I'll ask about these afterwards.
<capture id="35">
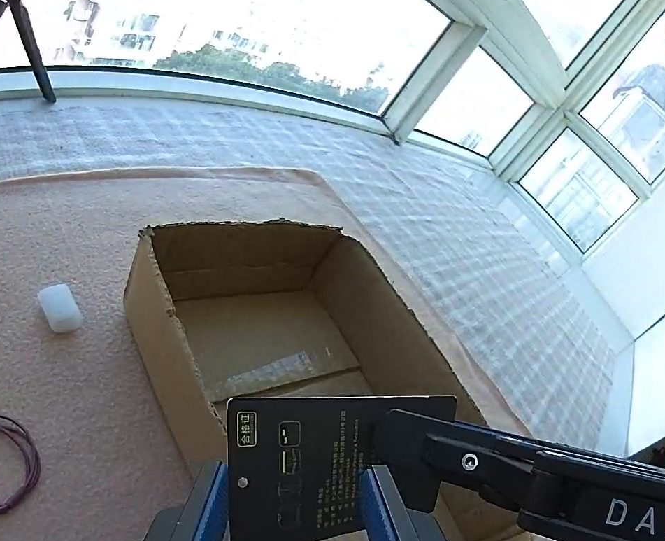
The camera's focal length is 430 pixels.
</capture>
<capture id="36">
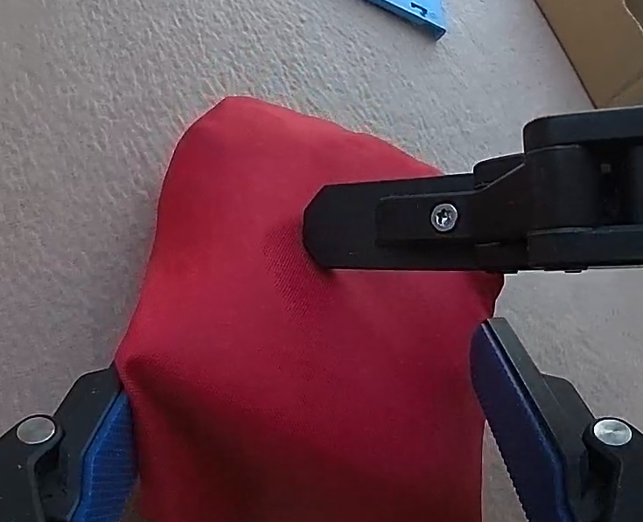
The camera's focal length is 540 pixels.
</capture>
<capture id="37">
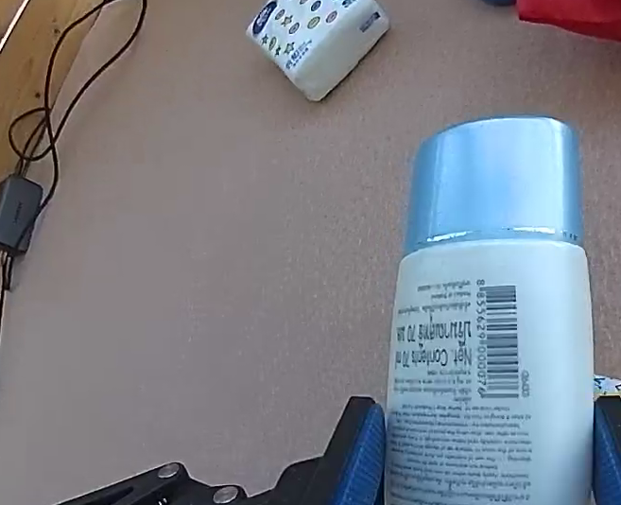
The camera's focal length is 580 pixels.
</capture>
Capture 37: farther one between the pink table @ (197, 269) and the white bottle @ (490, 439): The pink table
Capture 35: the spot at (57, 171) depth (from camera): 30.9 cm
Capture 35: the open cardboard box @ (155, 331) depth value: 19.9 cm
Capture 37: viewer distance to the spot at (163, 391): 29.3 cm
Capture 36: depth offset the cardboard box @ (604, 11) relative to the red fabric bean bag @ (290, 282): 19.1 cm
